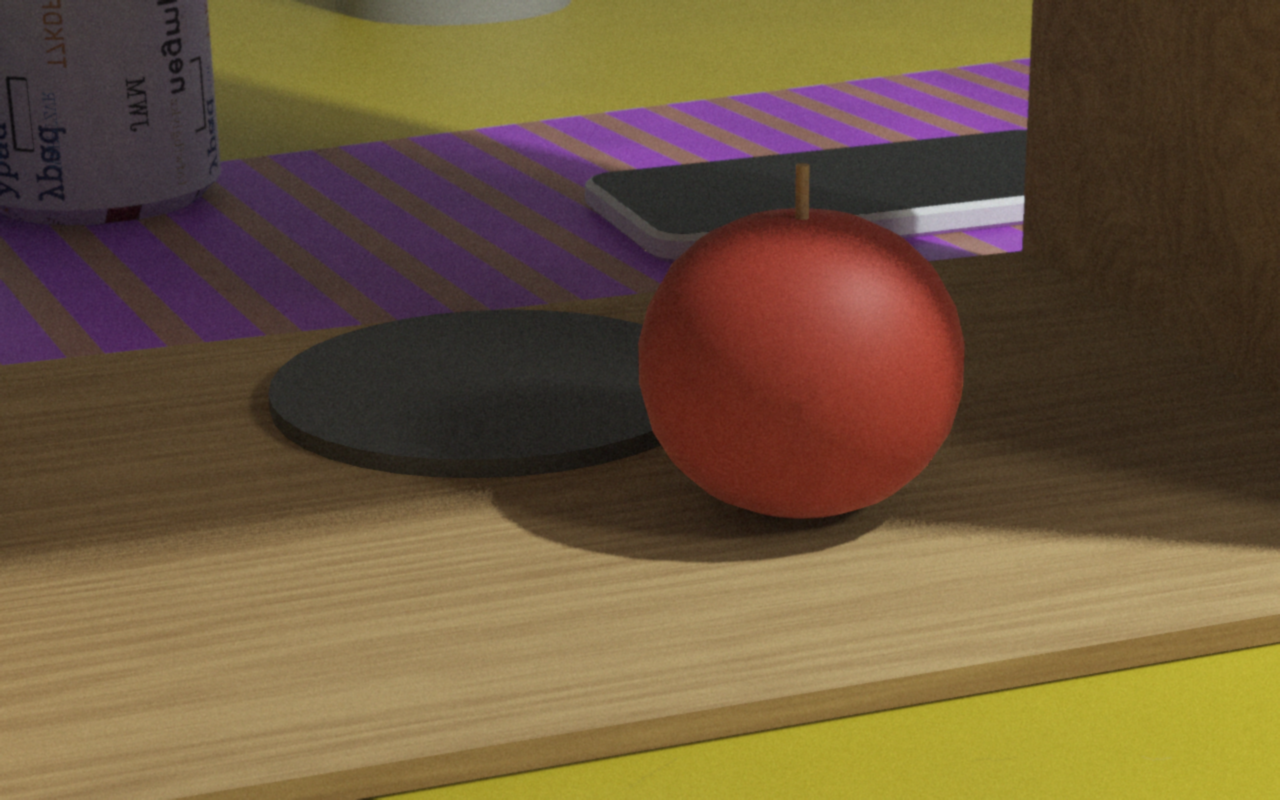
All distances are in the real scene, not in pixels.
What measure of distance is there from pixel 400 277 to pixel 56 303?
8.8cm

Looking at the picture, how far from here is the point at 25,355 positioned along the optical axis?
0.563 meters

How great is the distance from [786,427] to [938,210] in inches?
9.45

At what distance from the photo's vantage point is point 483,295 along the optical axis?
0.603 metres

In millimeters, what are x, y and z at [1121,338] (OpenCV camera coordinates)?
(112, -14, 546)

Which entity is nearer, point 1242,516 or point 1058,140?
point 1242,516

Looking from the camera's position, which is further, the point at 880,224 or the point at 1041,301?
the point at 880,224

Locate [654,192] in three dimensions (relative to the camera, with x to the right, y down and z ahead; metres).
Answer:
(0.004, -0.059, 0.663)

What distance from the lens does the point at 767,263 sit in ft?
1.391

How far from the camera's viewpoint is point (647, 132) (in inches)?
30.13

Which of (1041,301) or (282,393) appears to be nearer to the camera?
(282,393)

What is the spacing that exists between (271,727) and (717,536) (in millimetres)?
104

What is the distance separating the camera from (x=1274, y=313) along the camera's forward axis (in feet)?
1.652

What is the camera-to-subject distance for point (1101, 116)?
22.26 inches

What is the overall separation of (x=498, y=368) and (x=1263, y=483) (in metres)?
0.167

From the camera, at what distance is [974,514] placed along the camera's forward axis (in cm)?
44.9

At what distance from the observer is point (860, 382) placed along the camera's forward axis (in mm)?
418
